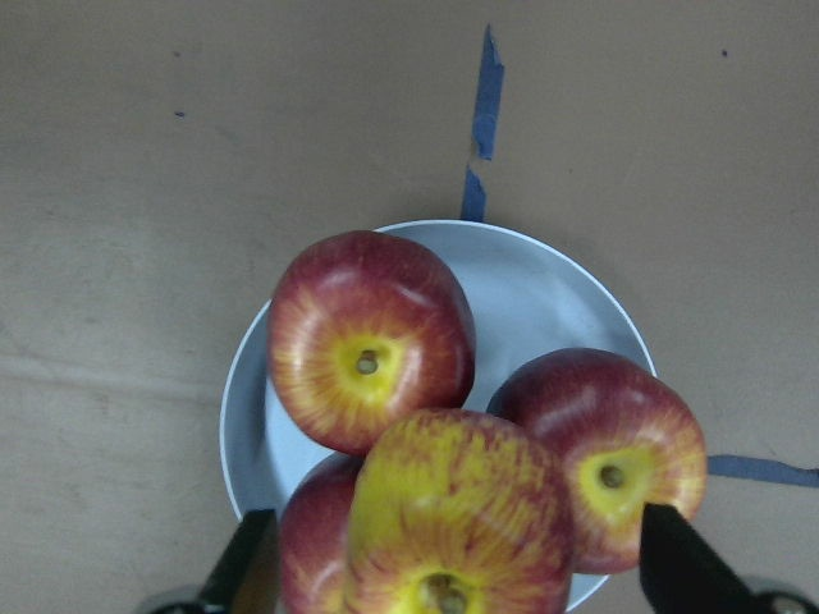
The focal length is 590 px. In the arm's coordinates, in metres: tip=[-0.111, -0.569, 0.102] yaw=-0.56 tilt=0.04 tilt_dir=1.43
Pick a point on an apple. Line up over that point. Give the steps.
Apple: at (371, 325)
Going straight down, the gripper lands at: (457, 525)
Error right in the image ≈ -0.024 m
Error up in the image ≈ 0.052 m
Image right, in the arm's axes = (cos(yaw), sin(yaw)) = (cos(-0.56), sin(-0.56)) = (0.847, -0.531)
Image up, in the arm's axes = (-sin(yaw), cos(yaw)) = (0.531, 0.847)
Move = error right * image right + error up * image up = -0.024 * (0.847, -0.531) + 0.052 * (0.531, 0.847) = (0.007, 0.057) m
Goal = tip + move = (-0.111, -0.569) + (0.007, 0.057) = (-0.104, -0.512) m
Distance to move = sqrt(0.007^2 + 0.057^2) = 0.057 m
Lined up to begin with (within 0.02 m)? 0.057 >= 0.02, so no
